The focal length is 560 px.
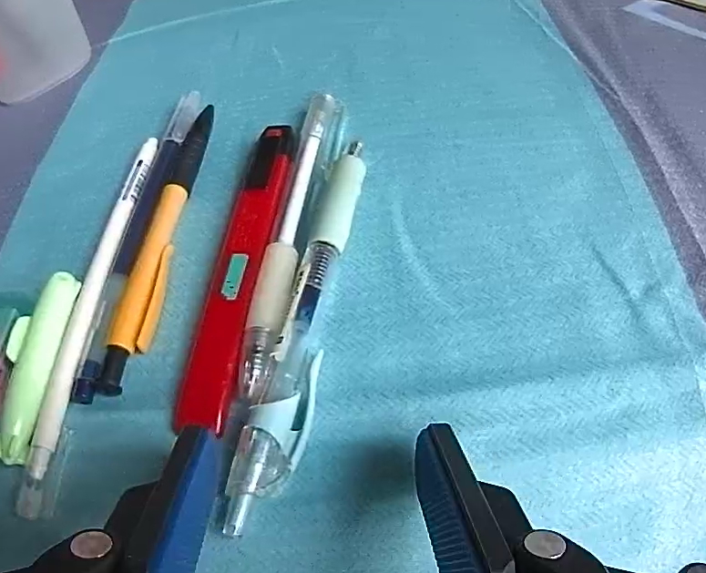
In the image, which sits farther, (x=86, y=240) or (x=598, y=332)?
(x=86, y=240)

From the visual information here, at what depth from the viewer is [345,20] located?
27.0 centimetres

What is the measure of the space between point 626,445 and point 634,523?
0.02 m

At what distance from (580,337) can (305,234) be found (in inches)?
3.58

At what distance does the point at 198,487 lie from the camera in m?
0.10

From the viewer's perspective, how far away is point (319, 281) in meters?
0.16

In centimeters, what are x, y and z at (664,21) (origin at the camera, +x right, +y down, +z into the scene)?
(17.5, -14.6, 25.2)

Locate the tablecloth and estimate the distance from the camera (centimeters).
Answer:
(501, 215), 17.9 centimeters

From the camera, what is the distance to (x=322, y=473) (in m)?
0.13

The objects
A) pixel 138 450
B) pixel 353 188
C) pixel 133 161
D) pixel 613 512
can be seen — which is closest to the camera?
pixel 613 512

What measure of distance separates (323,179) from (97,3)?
29.2cm

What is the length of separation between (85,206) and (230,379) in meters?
0.11

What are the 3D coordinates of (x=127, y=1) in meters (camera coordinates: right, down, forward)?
(-0.155, -0.202, 0.336)

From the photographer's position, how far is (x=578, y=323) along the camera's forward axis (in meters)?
0.15

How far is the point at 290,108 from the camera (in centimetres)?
22.6

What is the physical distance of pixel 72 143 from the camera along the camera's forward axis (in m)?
0.23

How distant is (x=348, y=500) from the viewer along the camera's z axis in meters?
0.13

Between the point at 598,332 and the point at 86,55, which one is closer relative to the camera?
the point at 598,332
